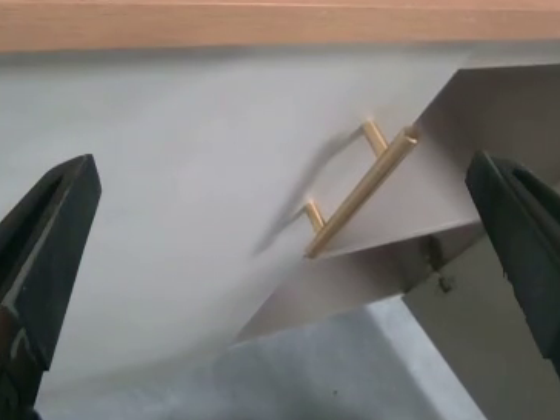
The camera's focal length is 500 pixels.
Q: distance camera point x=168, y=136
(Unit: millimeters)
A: 253
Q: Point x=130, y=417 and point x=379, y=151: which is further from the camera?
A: point x=130, y=417
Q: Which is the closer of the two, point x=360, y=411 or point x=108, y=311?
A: point x=108, y=311
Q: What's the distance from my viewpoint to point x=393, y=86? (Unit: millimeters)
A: 296
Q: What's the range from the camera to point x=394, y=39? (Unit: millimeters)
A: 231
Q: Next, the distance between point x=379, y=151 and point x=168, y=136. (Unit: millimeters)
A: 148
